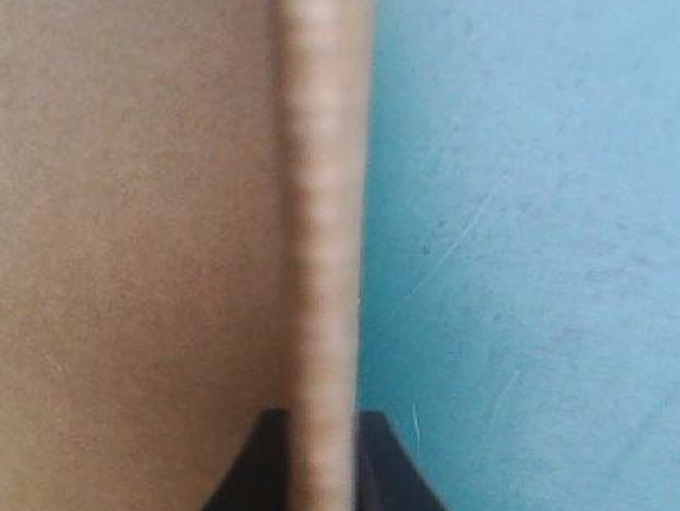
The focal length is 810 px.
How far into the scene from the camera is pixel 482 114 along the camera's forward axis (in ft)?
0.856

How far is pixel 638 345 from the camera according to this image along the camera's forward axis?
10.24 inches

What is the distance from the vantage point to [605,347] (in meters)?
0.261

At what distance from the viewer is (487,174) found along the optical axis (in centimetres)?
26.2

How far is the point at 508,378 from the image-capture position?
0.865ft

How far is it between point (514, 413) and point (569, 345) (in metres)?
0.028

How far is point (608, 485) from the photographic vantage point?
262 millimetres

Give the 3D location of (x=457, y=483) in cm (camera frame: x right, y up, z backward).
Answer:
(3.8, -7.4, -26.6)

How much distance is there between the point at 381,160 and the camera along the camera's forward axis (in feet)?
0.867

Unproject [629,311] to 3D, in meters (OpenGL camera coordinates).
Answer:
(0.091, -0.018, -0.260)

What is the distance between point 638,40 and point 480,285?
0.089m

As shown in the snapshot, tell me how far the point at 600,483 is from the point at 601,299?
0.192ft

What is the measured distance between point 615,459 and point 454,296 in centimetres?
7.2

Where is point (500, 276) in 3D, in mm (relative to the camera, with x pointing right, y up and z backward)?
(51, -7, -263)

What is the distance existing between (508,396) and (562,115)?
0.299 feet

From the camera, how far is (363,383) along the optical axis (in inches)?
10.58

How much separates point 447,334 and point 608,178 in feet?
0.231

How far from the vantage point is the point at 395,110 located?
26.3 cm
